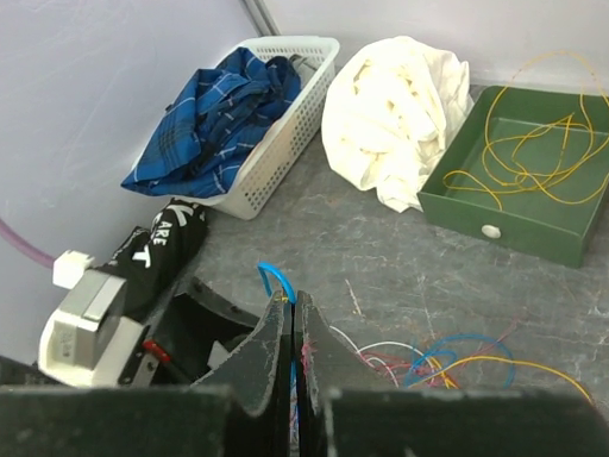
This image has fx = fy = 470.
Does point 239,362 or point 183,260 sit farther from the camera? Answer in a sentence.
Point 183,260 lies farther out.

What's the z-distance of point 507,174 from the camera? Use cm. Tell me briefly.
Close to 59.9 cm.

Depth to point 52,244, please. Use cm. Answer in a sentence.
I'd say 74.1 cm.

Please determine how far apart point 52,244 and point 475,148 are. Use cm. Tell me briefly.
approx 66.1 cm

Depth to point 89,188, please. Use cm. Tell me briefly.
76.5 cm.

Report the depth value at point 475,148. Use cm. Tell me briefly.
Estimated at 63.5 cm.

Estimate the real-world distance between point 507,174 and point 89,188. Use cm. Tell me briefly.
About 63.8 cm, straight-line.

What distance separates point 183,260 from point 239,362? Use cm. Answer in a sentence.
They're about 66.7 cm apart.

